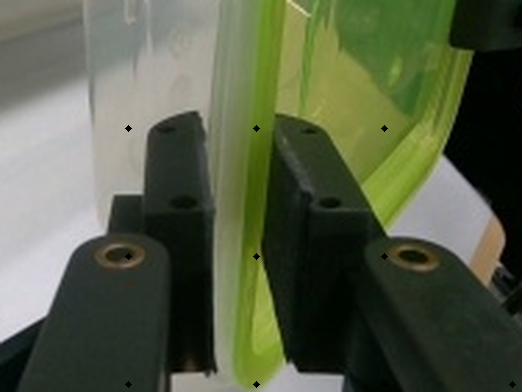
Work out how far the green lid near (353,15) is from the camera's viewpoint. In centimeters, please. 18.6
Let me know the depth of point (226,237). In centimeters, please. 11.1
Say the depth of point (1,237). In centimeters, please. 25.7
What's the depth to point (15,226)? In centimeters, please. 26.4
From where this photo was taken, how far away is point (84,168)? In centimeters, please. 30.6
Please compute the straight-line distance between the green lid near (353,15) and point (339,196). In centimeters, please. 11.3
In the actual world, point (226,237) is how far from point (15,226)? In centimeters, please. 18.6
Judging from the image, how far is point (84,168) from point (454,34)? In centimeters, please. 18.8
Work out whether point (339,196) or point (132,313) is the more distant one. point (339,196)
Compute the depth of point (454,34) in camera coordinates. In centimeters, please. 20.8
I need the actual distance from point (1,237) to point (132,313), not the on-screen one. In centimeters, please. 21.8
